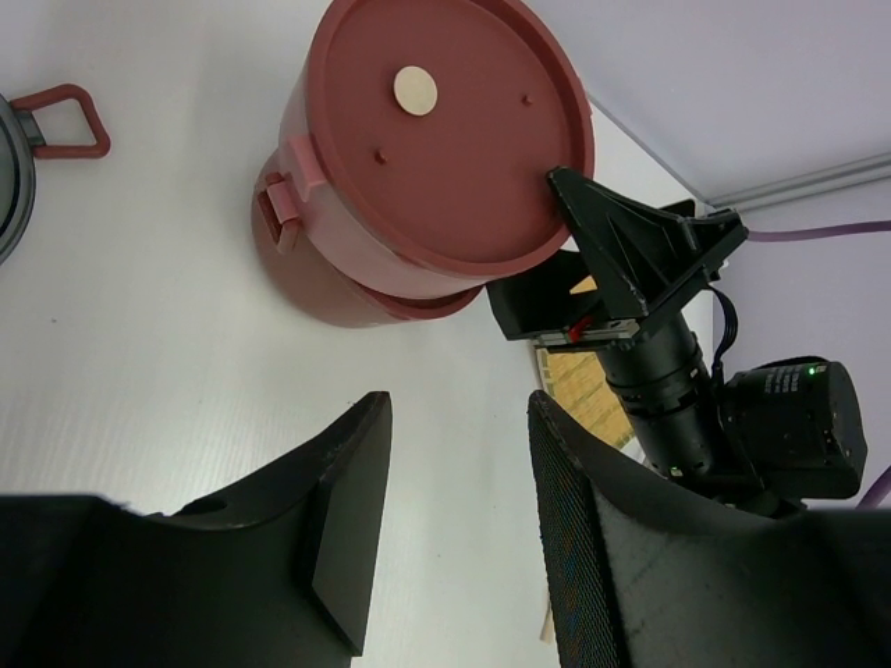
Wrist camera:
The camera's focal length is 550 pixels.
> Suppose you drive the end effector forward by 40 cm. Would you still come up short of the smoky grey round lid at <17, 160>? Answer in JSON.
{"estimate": false}
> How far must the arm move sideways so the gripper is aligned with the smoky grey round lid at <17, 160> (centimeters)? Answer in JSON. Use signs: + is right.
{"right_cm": -21.8}
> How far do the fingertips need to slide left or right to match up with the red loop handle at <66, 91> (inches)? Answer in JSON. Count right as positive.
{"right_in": -8.2}
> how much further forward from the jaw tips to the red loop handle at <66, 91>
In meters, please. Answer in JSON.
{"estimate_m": 0.200}
